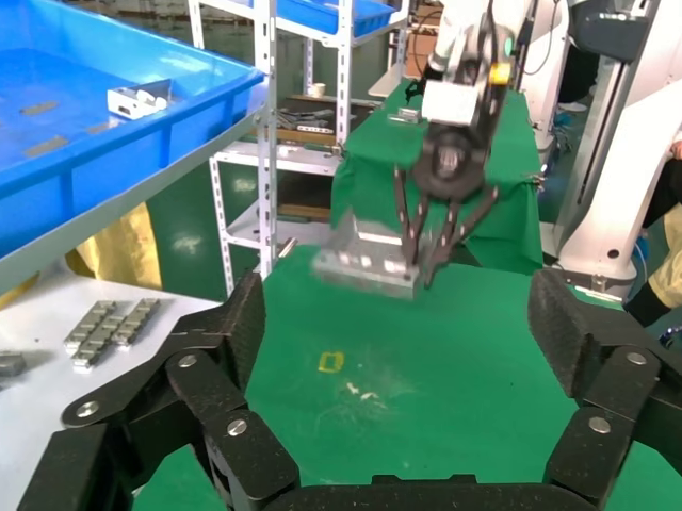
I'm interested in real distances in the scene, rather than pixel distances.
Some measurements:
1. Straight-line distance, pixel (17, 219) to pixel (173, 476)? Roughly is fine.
255 millimeters
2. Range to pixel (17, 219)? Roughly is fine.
277 millimeters
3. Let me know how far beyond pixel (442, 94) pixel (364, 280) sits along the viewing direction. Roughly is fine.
260 millimeters
